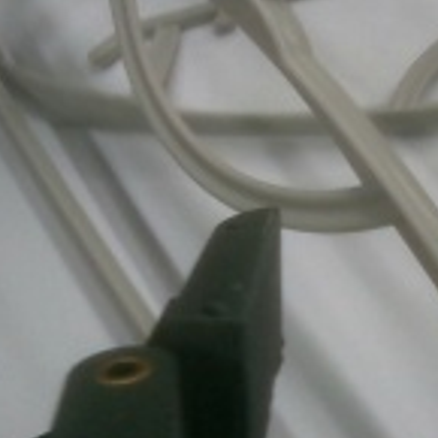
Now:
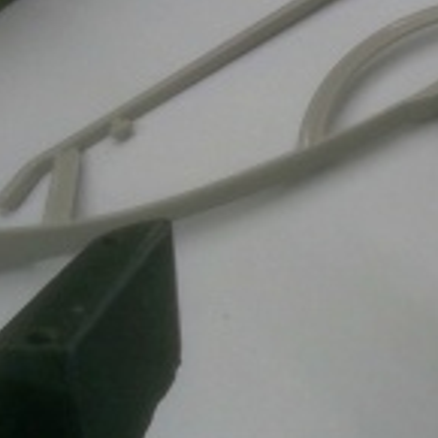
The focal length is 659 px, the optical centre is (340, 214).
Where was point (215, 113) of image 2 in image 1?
[320, 37]
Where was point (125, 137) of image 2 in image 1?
[225, 31]
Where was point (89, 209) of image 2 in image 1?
[177, 94]
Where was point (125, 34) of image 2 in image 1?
out of view
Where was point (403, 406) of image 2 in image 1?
[413, 384]
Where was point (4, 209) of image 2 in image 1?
[96, 66]
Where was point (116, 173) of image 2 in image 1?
[208, 65]
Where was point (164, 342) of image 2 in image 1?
on the gripper
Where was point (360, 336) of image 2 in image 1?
[395, 308]
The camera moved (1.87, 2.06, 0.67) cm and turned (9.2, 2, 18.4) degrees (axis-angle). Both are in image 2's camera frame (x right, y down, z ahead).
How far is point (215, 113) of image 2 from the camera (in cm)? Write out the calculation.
In image 1: (320, 37)
Lens distortion: small
Without the rotation = (320, 37) rotated by (-9.2, -2, -18.4) degrees = (261, 163)
Parallax in y = 163 - 113 = 50 px
Pixels from centre = 163 - 214 = -51 px
Depth = (focal length * move down - pixels from centre * move ahead) / parallax = (659 * 2.06 - (-51) * 0.67) / 50 = (1357.54 - (-34.17)) / 50 = 1391.71 / 50 = 27.8 cm
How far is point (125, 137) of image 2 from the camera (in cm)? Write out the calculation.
In image 1: (225, 31)
Lens distortion: small
Without the rotation = (225, 31) rotated by (-9.2, -2, -18.4) degrees = (170, 186)
Parallax in y = 186 - 137 = 49 px
Pixels from centre = 186 - 214 = -28 px
Depth = (focal length * move down - pixels from centre * move ahead) / parallax = (659 * 2.06 - (-28) * 0.67) / 49 = (1357.54 - (-18.76)) / 49 = 1376.3 / 49 = 28.1 cm
